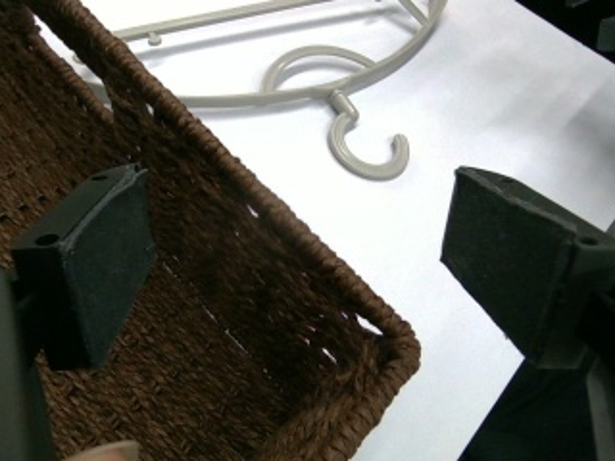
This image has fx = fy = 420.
Identify the one closer to the camera: the spot at pixel <556, 150> or the spot at pixel <152, 410>. The spot at pixel <152, 410>.
how far between the spot at pixel <556, 150> and the spot at pixel <152, 410> About 15.5 inches.
Find the real distance, not the image one, between the spot at pixel <116, 358> and the spot at pixel <441, 72>. About 14.7 inches.
The spot at pixel <590, 145> is how far from the spot at pixel <590, 129>? About 0.9 inches.
I need to know: is the spot at pixel <116, 358> over 10 inches from the camera? Yes or no? No.
Give me the range from the camera to the spot at pixel <590, 129>. About 16.8 inches.
